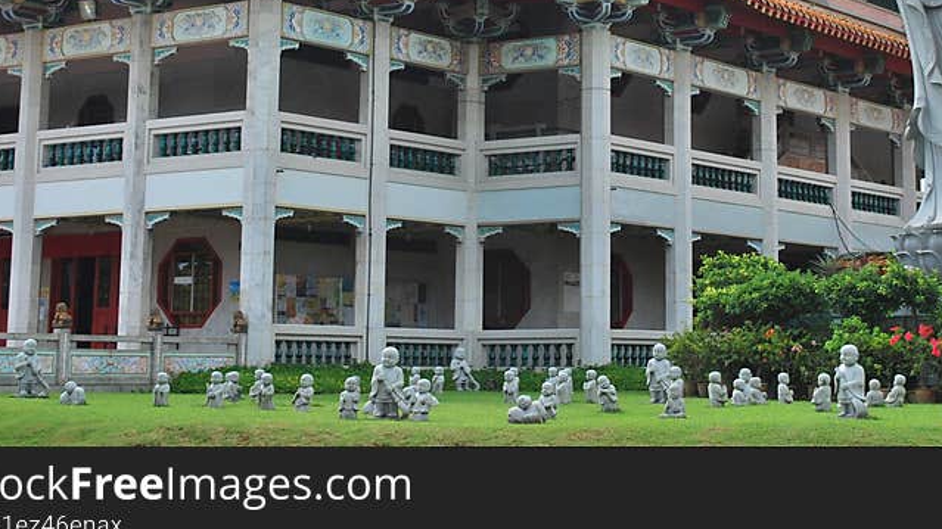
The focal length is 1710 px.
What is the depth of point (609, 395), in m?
16.891
